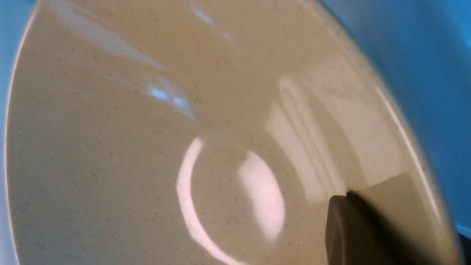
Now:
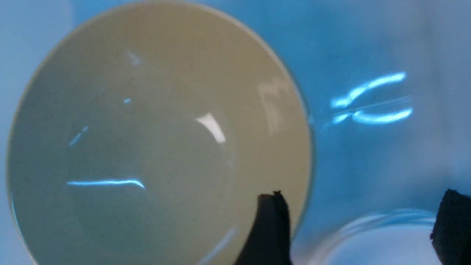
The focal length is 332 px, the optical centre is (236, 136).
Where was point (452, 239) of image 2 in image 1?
on the gripper
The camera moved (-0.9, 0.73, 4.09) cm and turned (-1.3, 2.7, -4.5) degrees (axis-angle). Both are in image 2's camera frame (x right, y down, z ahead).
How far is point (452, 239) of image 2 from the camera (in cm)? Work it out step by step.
Same point in image 1: it moves with the camera, so can't triangulate
Depth by eye ~ 9.6 cm
